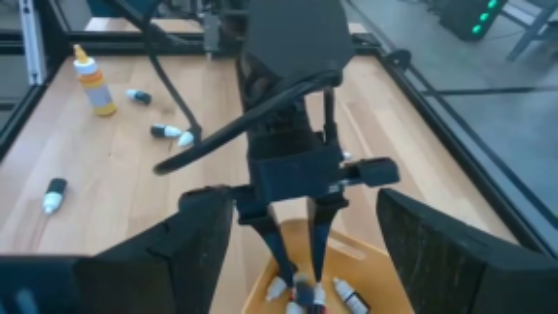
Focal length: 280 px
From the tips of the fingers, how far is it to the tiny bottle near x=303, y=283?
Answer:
About 9 in
